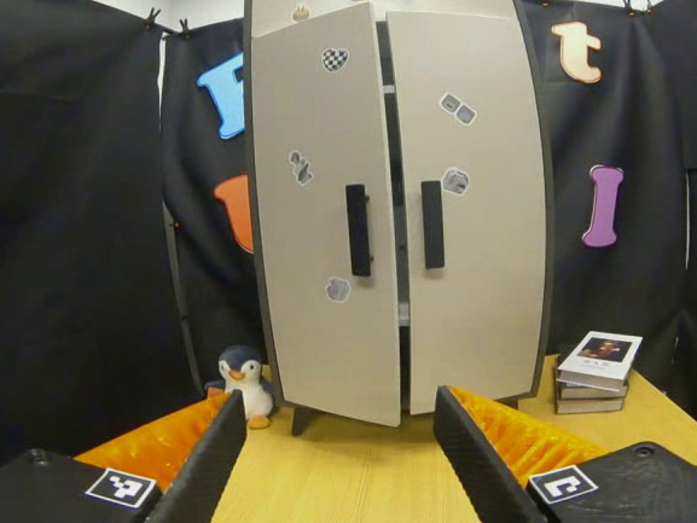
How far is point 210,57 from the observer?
3.739 feet

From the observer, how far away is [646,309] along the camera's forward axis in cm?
108.4

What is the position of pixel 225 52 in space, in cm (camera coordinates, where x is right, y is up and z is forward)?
(-44.0, 82.4, 112.6)

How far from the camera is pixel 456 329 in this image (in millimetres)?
635

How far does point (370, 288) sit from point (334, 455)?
0.451m

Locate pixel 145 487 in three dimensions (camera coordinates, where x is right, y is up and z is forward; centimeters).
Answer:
(-4.9, -6.5, 7.0)

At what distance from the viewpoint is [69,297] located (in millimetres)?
879

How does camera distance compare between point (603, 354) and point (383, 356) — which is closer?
point (383, 356)

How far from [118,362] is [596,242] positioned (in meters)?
1.587

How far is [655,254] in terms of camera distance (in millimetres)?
1037

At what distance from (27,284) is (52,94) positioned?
0.574 metres

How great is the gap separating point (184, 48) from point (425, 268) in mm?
1255

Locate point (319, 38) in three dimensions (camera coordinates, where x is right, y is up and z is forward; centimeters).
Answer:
(-4.8, 40.9, 52.9)

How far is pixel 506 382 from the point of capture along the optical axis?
2.175 ft

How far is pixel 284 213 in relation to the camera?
25.25 inches

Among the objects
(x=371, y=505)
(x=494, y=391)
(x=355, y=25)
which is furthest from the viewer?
(x=494, y=391)

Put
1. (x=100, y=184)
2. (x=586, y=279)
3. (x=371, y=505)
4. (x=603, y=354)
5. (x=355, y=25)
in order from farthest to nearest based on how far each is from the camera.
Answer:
(x=586, y=279), (x=100, y=184), (x=603, y=354), (x=371, y=505), (x=355, y=25)

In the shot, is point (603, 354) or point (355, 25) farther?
point (603, 354)

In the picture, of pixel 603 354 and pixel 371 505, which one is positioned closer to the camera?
pixel 371 505

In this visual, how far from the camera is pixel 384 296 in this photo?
0.598 m

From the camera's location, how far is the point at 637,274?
42.01 inches

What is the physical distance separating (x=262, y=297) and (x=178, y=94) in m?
0.968

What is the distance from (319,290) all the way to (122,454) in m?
0.559
